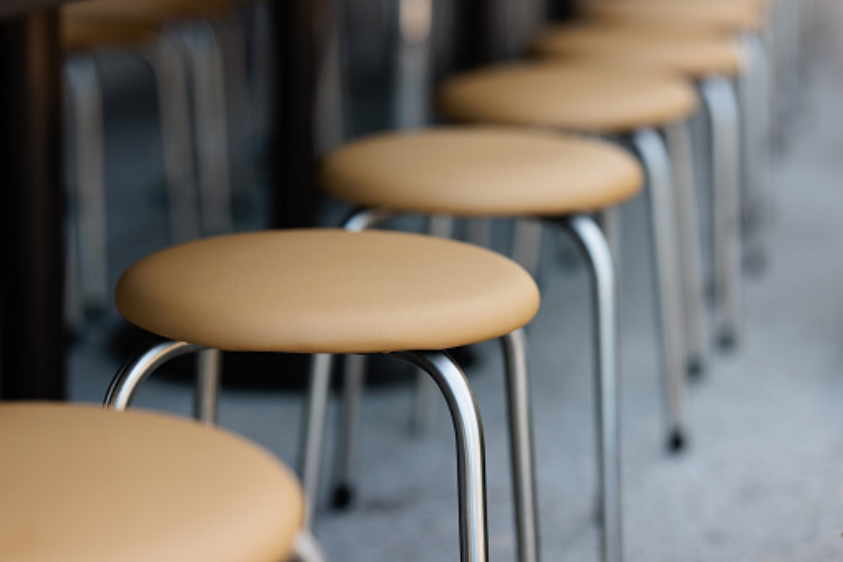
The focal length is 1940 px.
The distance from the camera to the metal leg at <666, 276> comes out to 7.6 ft.
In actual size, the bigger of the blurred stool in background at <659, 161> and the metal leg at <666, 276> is the blurred stool in background.
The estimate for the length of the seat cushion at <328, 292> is 1.1 ft.
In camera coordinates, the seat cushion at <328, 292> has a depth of 5.2 ft.
